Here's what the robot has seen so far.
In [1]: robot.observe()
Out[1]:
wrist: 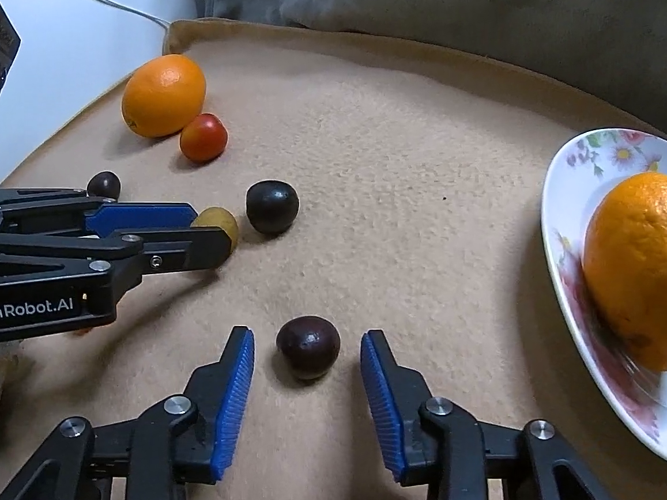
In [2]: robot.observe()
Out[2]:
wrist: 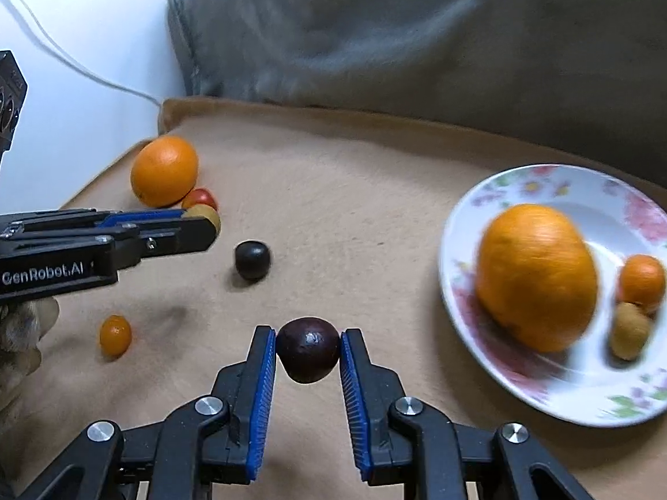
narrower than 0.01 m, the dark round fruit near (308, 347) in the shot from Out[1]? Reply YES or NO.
NO.
